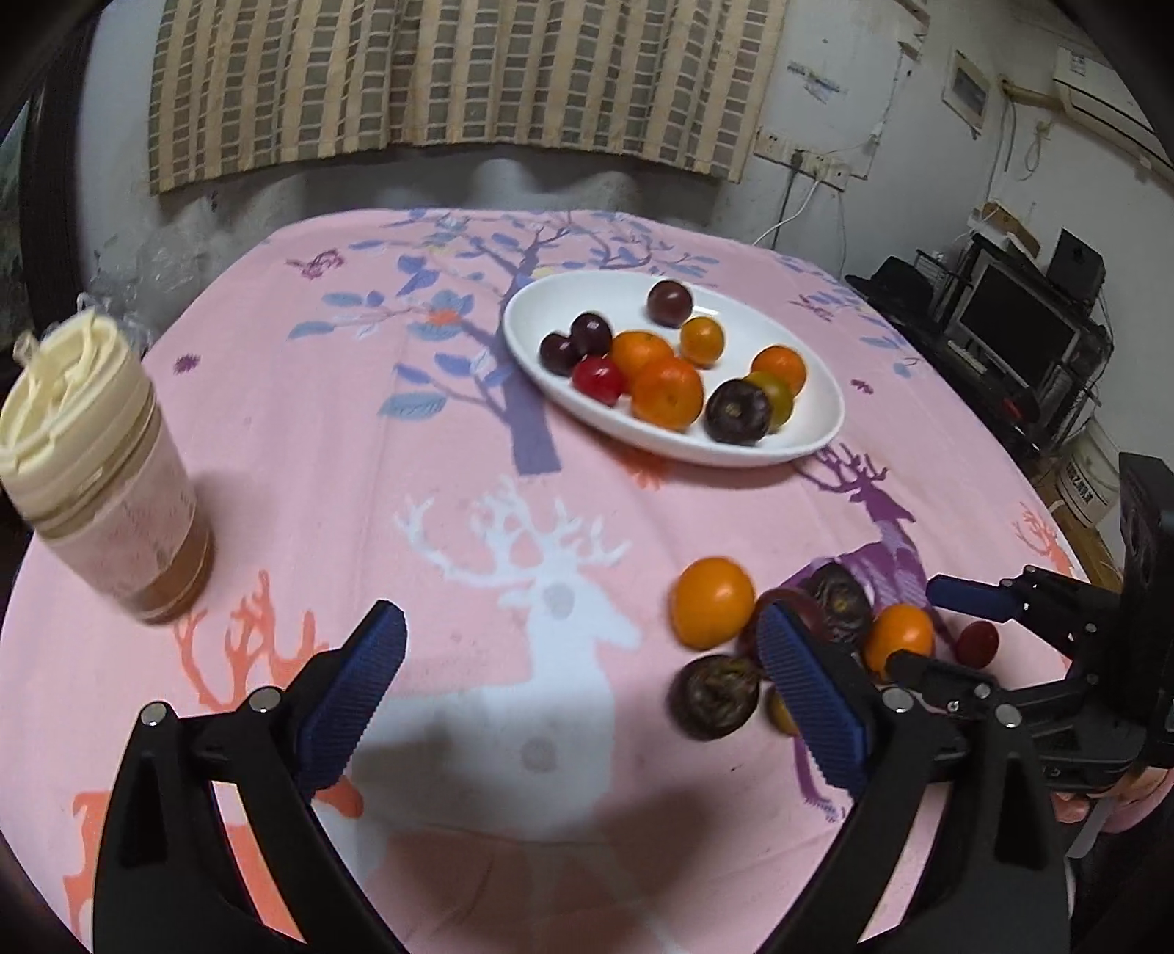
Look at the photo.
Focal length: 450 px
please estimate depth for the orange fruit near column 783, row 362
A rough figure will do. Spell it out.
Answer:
Two hundred eighty-five millimetres
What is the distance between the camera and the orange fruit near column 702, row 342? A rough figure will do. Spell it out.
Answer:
Three hundred nine millimetres
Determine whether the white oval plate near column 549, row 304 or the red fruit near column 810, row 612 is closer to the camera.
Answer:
The red fruit
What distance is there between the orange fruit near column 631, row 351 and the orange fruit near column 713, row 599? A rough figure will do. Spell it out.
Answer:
One hundred fifty-eight millimetres
